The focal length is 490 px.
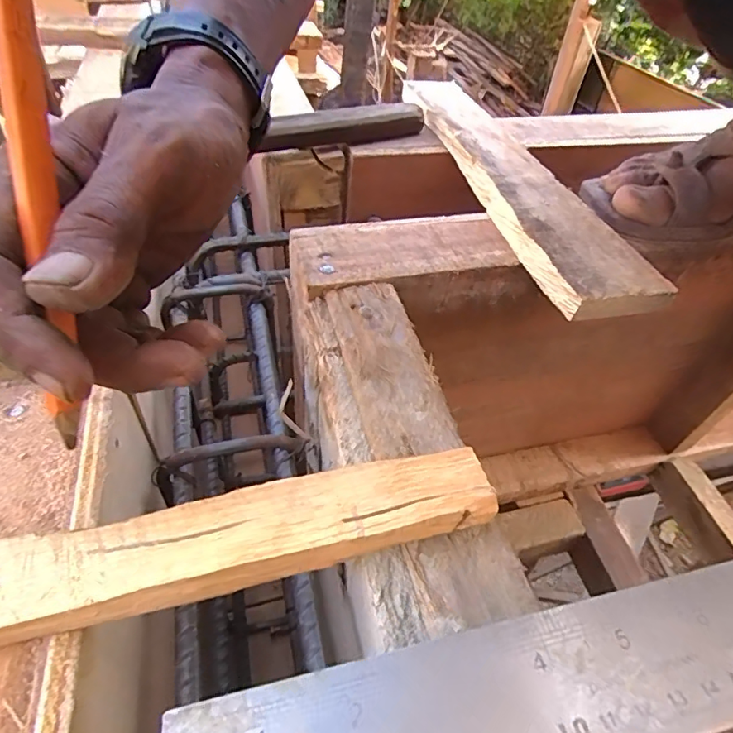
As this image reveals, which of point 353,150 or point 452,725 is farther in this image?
point 353,150

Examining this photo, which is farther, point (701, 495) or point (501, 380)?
point (701, 495)

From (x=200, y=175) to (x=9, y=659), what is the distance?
0.170m

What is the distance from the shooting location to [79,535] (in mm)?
172

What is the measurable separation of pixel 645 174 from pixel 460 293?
0.582 ft

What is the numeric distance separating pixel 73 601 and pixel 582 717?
5.99 inches

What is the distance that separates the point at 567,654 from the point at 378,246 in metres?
0.253

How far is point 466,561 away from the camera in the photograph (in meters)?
0.189

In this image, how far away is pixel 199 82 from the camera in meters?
0.195

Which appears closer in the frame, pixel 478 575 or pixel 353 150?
pixel 478 575

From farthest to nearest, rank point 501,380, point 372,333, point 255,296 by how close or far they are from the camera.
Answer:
point 501,380 > point 255,296 > point 372,333

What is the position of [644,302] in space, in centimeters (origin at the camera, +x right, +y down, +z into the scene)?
(16.4, -3.8, 29.1)

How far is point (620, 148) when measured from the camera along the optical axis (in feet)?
1.580

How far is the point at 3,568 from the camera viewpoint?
0.164 metres

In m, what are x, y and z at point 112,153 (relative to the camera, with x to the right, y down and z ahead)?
(-0.078, -0.066, 0.152)

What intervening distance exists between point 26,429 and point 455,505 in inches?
7.47

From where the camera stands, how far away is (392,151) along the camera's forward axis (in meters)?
0.434

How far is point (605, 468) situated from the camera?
26.31 inches

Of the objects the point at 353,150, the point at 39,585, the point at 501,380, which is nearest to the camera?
the point at 39,585

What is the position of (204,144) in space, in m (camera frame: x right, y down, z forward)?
(-0.055, -0.075, 0.168)

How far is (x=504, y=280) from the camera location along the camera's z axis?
1.097ft

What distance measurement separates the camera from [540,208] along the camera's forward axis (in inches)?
13.68

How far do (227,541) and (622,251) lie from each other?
0.288 meters
